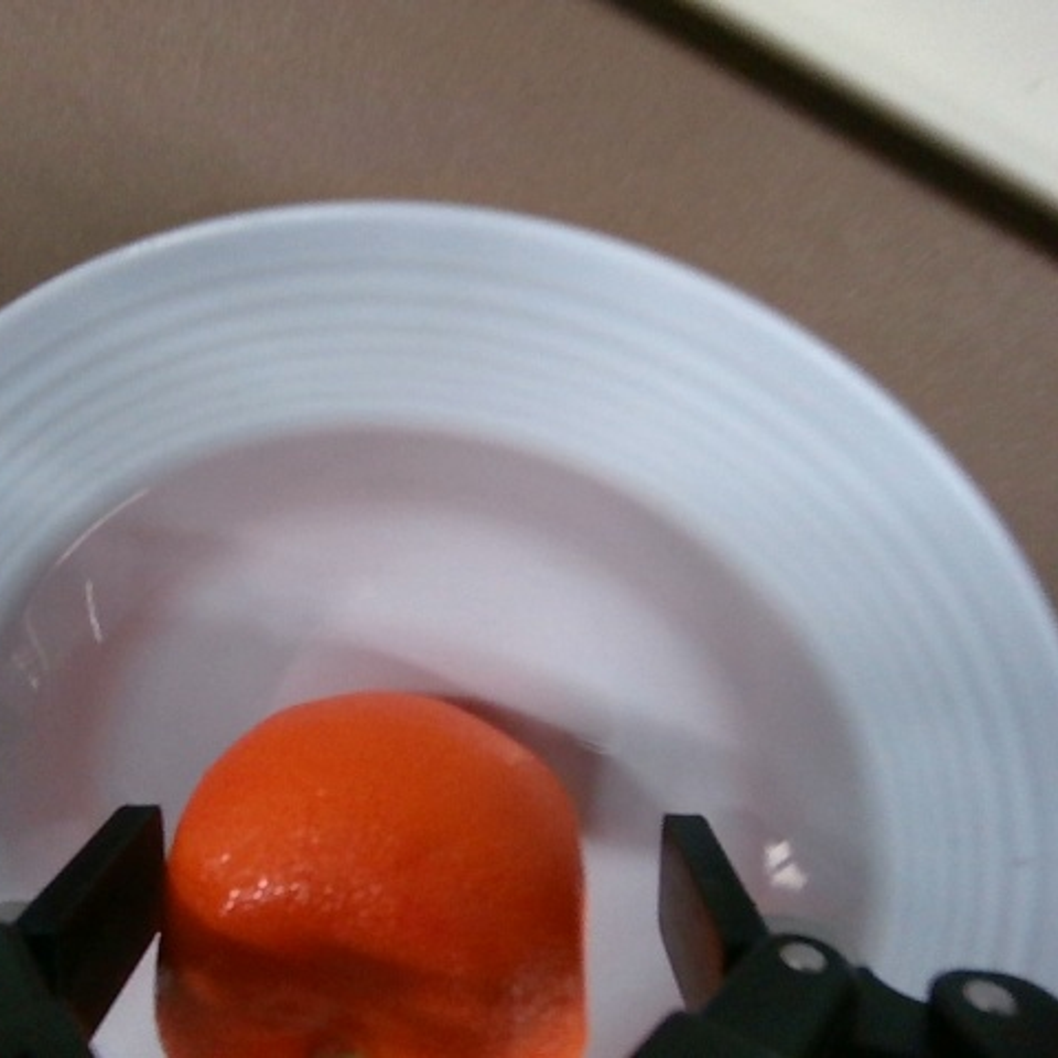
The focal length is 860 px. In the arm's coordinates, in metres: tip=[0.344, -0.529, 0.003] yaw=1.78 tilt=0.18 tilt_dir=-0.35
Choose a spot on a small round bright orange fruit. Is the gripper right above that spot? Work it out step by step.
Small round bright orange fruit: pixel (375, 865)
Spot straight below the gripper: (417, 849)
Gap right in the image ≈ 0.003 m
Gap up in the image ≈ 0.029 m
Image right, in the arm's axes = (cos(yaw), sin(yaw)) = (cos(1.78), sin(1.78)) = (-0.208, 0.978)
Image up, in the arm's axes = (-sin(yaw), cos(yaw)) = (-0.978, -0.208)
Move = gap right × image right + gap up × image up = 0.003 × (-0.208, 0.978) + 0.029 × (-0.978, -0.208) = (-0.029, -0.003) m
Goal = tip + move = (0.344, -0.529) + (-0.029, -0.003) = (0.315, -0.532) m
Distance to move = √((-0.029)² + (-0.003)²) = 0.029 m
Lined up (within 0.02 m)? 0.029 ≥ 0.02, so no
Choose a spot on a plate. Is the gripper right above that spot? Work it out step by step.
Plate: pixel (276, 457)
Spot straight below the gripper: (417, 849)
Gap right in the image ≈ -0.020 m
Gap up in the image ≈ 0.079 m
Image right, in the arm's axes = (cos(yaw), sin(yaw)) = (cos(1.78), sin(1.78)) = (-0.208, 0.978)
Image up, in the arm's axes = (-sin(yaw), cos(yaw)) = (-0.978, -0.208)
Move = gap right × image right + gap up × image up = -0.020 × (-0.208, 0.978) + 0.079 × (-0.978, -0.208) = (-0.073, -0.036) m
Goal = tip + move = (0.344, -0.529) + (-0.073, -0.036) = (0.271, -0.565) m
Distance to move = √((-0.073)² + (-0.036)²) = 0.081 m
Lined up (within 0.02 m)? 0.081 ≥ 0.02, so no
